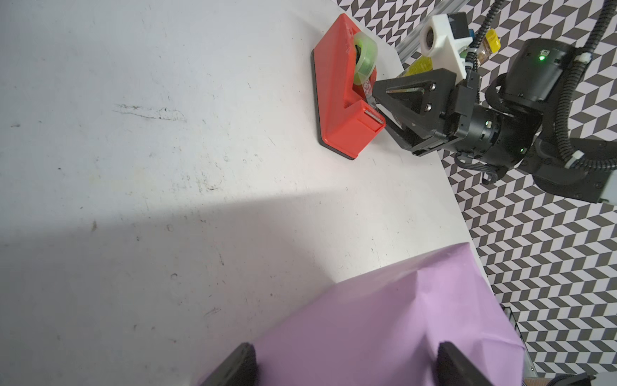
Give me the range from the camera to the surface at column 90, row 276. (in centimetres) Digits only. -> 14.0
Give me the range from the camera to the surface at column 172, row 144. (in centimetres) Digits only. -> 19.7
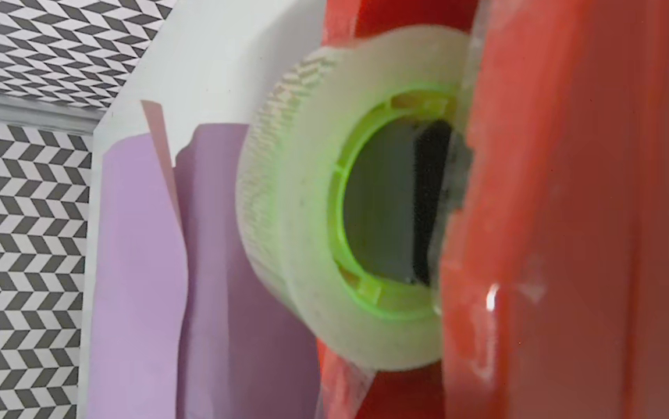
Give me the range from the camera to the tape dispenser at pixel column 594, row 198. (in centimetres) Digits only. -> 7.0
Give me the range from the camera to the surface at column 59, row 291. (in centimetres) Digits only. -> 75.4
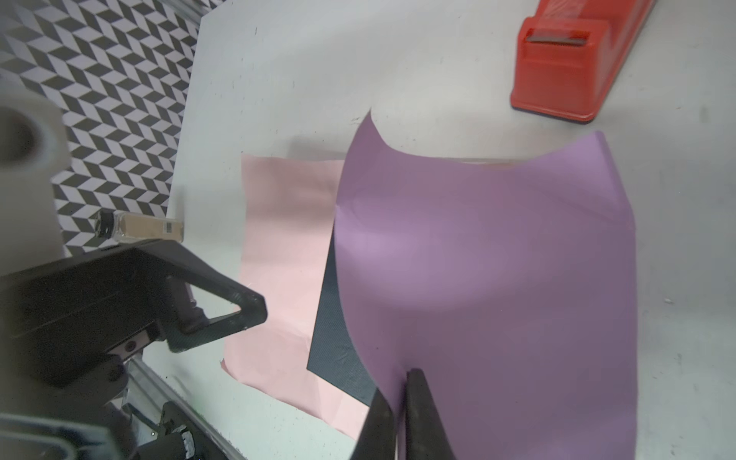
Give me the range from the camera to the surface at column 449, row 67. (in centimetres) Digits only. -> 24.1
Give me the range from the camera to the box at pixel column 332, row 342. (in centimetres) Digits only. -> 17.5
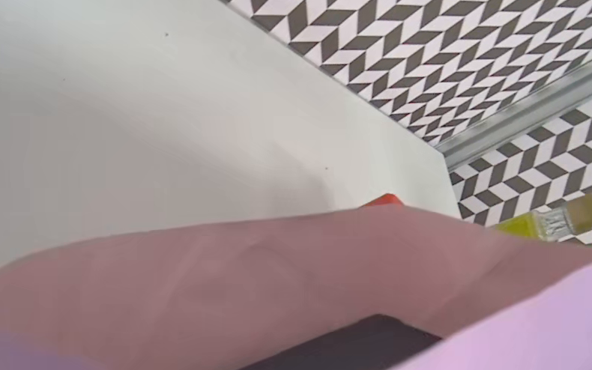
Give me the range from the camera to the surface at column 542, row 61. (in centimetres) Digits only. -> 67.6
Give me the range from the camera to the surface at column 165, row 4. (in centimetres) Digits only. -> 36.4
